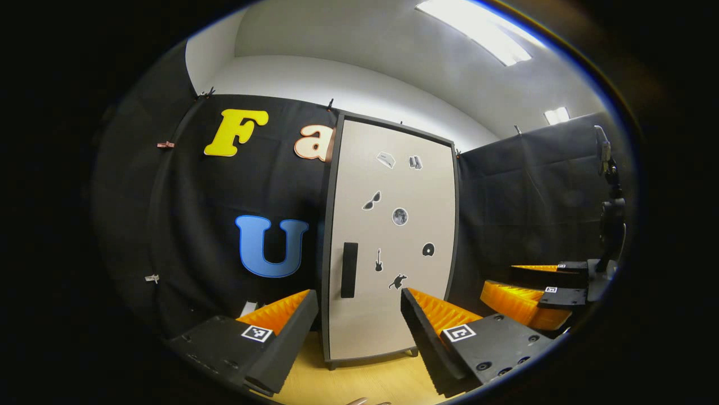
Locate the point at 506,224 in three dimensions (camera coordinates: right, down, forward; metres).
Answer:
(0.981, 0.163, 0.907)

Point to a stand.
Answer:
(610, 214)

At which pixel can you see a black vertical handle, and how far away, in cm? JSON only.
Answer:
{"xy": [349, 270], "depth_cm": 35.3}

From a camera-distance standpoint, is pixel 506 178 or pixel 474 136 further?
pixel 474 136

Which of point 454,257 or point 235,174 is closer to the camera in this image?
point 454,257

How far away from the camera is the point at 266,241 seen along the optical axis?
0.704 metres

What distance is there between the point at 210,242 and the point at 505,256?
65.93 inches

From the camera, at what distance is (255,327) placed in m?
0.063

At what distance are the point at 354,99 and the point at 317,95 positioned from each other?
0.877 feet

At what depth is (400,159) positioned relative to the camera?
45.7 centimetres

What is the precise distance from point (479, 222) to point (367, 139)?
1.130 metres

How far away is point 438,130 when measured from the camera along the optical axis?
4.500 feet

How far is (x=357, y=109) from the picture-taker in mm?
1052

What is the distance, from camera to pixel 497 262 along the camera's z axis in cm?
90.6

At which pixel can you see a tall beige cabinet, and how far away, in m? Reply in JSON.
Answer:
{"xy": [393, 236], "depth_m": 0.422}

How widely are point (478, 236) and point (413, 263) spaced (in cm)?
98.3

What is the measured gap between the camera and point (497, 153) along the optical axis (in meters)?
1.017

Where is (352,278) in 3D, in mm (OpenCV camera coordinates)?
(-15, 182, 350)

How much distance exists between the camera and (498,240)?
940 mm

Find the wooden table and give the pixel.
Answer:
[365, 386]

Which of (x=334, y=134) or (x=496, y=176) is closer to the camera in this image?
(x=334, y=134)
